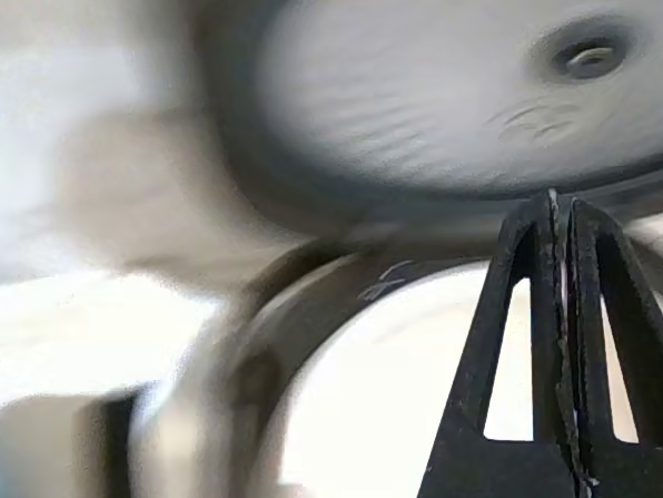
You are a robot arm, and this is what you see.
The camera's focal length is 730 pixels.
| the point at (149, 172) distance from viewpoint | 45.9cm |
| the point at (41, 215) camera depth | 46.6cm |
| camera range to the dimpled silver disc at (570, 56) | 24.7cm |
| the point at (385, 184) z distance from camera | 31.2cm |
| the point at (304, 18) or the point at (399, 254) in front | The point at (304, 18) |
